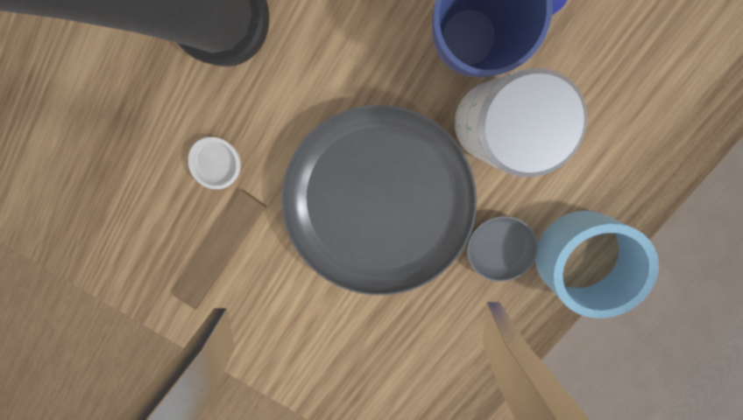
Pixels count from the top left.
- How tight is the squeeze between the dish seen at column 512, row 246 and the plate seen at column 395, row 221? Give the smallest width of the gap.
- 0.6 centimetres.
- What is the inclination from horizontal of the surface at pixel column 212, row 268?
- 0 degrees.
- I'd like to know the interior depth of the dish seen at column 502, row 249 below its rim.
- 1.2 centimetres.
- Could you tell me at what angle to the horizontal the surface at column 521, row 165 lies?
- 0 degrees.
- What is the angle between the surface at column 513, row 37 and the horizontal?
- 79 degrees.
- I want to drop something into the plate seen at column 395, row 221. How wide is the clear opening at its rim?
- 18.2 centimetres.
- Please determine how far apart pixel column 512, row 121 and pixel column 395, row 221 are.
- 16.4 centimetres.
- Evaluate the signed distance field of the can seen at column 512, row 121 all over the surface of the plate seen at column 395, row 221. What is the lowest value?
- 0.4 centimetres.
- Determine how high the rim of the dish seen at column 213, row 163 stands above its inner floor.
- 0.9 centimetres.
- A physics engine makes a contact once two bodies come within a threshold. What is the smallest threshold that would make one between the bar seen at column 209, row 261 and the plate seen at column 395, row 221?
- 2.7 centimetres.
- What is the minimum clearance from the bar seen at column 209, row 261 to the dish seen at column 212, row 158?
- 1.1 centimetres.
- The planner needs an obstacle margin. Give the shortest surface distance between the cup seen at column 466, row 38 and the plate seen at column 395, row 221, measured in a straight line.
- 4.5 centimetres.
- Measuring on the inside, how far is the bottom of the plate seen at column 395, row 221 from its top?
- 1.9 centimetres.
